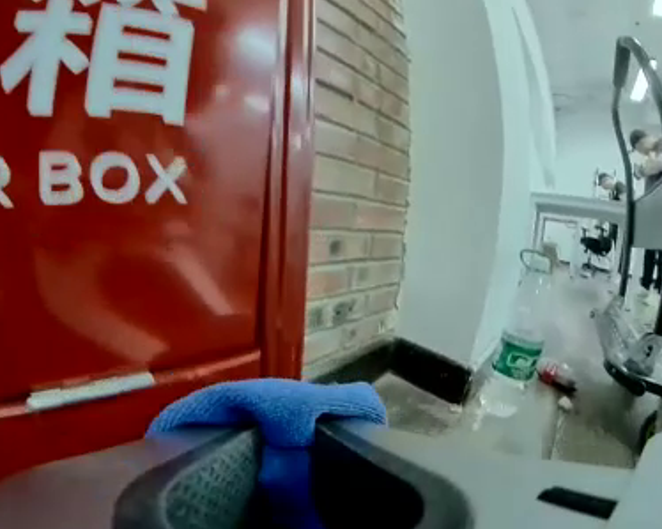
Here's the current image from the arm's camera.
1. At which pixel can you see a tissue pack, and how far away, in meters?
Not in view.
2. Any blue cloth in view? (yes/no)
Yes.
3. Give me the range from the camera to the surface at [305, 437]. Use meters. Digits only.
0.082
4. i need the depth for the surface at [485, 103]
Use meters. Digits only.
0.480
